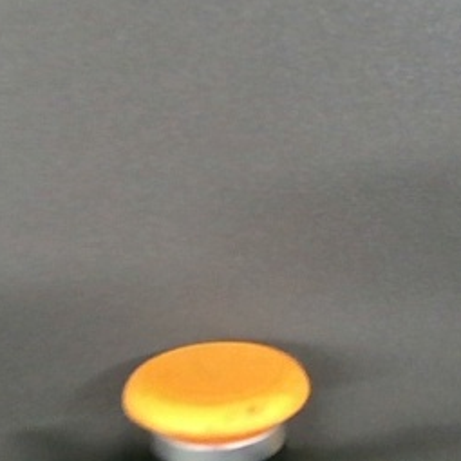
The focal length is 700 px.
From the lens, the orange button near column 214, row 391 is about 15.0 cm away.
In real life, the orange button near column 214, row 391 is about 3.9 cm long.
